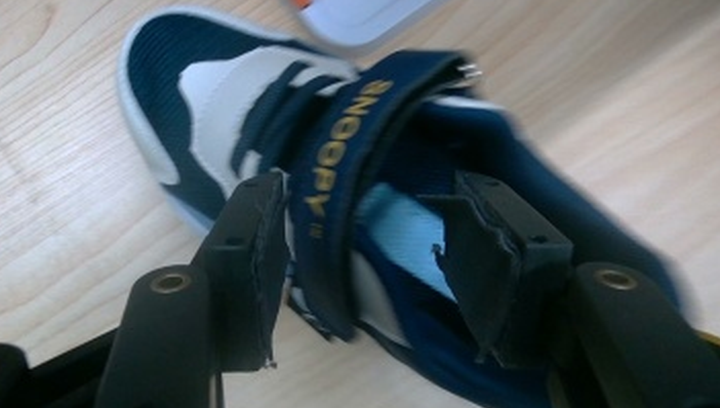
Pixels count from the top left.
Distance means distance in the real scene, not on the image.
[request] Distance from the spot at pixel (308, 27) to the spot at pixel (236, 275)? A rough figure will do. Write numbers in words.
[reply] seventeen centimetres
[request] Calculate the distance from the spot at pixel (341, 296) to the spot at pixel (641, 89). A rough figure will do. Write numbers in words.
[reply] twenty centimetres
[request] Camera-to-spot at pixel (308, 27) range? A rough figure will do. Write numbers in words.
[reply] twenty-two centimetres
